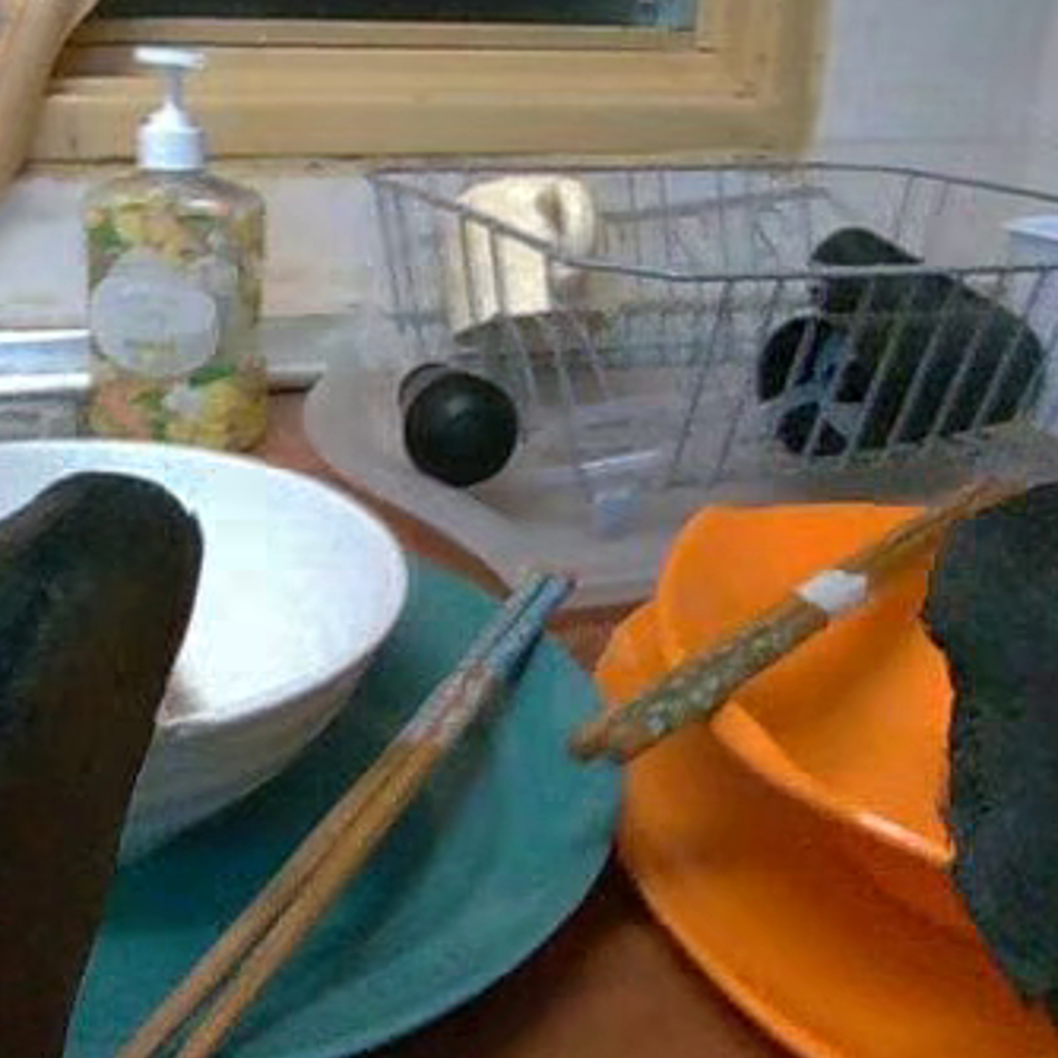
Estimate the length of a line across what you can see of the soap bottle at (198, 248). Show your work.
True span ≈ 7.9 cm
Edge pixels: (87, 250), (261, 247)
Span in the image = √((261 - 87)² + (250 - 247)²) = 174 px
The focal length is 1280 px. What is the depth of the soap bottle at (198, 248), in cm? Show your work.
Distance = focal length · true span / span in the image = 1280 · 7.9 / 174 = 58.1 cm
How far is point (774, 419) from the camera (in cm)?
54.9
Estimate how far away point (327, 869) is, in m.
0.257
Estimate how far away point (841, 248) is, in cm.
65.3
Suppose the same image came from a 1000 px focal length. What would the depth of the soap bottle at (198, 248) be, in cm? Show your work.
Distance = focal length · true span / span in the image = 1000 · 7.9 / 174 = 45.4 cm
